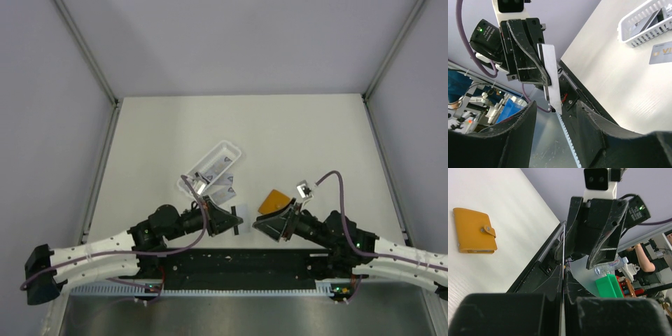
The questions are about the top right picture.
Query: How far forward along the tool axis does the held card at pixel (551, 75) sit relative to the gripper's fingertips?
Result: Approximately 1.5 in.
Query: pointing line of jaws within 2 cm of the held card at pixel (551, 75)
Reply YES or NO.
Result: YES.
